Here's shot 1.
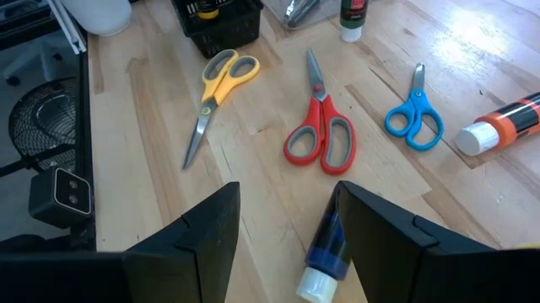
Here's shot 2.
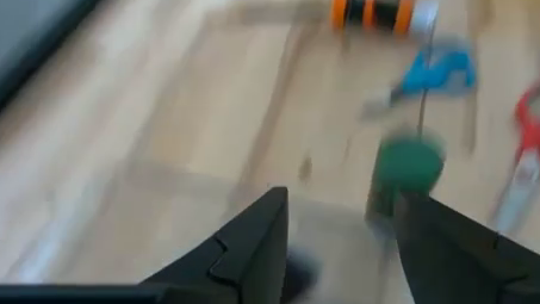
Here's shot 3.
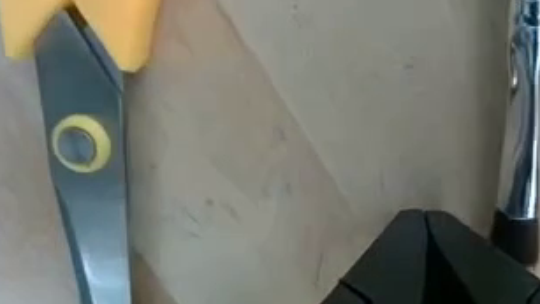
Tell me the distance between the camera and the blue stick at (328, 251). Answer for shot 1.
That's 8.2 inches.
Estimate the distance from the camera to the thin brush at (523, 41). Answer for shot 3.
Maybe 3.4 inches.
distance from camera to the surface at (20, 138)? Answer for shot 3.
It's 4.9 inches away.
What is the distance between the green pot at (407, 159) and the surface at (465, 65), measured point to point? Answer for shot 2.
roughly 8.0 inches
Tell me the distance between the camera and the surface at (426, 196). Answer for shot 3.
Maybe 4.0 inches.
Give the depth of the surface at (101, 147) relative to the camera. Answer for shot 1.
13.5 inches or so.
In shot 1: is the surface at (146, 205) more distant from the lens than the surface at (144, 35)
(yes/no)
No
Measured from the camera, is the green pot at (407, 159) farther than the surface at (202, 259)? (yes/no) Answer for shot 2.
Yes
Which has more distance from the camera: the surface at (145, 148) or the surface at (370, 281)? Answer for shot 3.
That's the surface at (145, 148).
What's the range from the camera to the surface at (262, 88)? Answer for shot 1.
That's 14.0 inches.
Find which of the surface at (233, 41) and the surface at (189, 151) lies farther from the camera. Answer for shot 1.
Farther: the surface at (233, 41)
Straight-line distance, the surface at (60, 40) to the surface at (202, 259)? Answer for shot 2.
Around 16.5 inches, point to point.
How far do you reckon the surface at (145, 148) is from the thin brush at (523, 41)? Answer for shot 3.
2.9 inches
